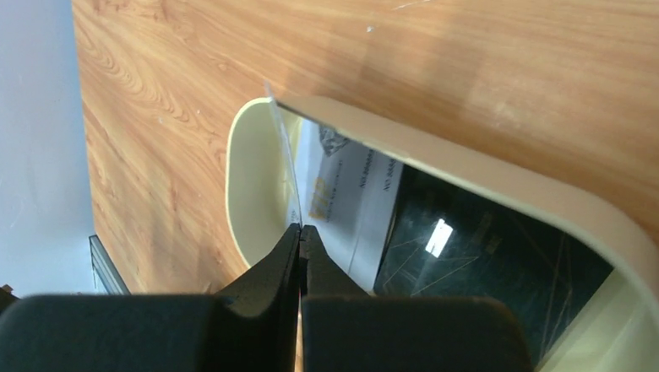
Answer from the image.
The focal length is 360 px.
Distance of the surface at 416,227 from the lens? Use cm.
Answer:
16.5 cm.
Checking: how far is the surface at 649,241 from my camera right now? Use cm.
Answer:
11.2 cm.
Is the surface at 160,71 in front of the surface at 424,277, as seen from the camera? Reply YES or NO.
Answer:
NO.
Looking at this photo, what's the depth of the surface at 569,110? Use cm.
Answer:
12.4 cm.
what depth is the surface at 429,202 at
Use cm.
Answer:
15.8 cm.
